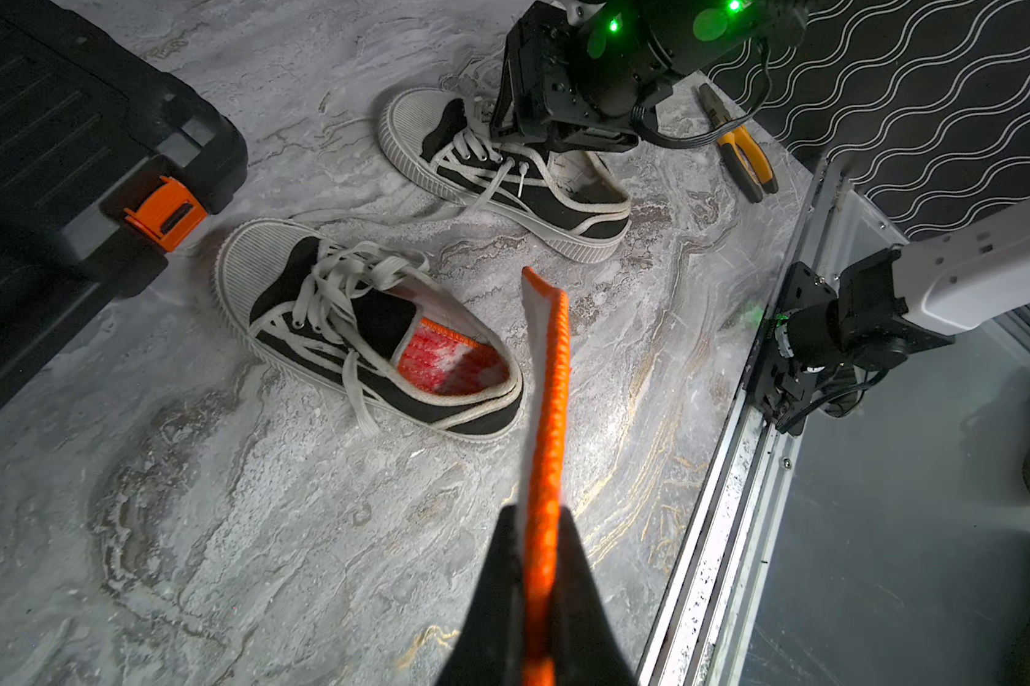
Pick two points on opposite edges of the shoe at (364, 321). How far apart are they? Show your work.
True size: about 23.2 cm
Endpoints: (233, 232), (512, 423)
Size in the image = sqrt((512 - 233)^2 + (423 - 232)^2) = 338 px
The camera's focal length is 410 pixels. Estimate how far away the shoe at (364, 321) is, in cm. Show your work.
Distance from the camera = focal length * true size / size in the image = 410 * 23.2 / 338 = 28.1 cm
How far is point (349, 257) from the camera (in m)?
0.283
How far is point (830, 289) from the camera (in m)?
0.524
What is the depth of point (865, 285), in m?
0.388
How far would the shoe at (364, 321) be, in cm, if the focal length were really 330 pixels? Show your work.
Distance from the camera = focal length * true size / size in the image = 330 * 23.2 / 338 = 22.7 cm
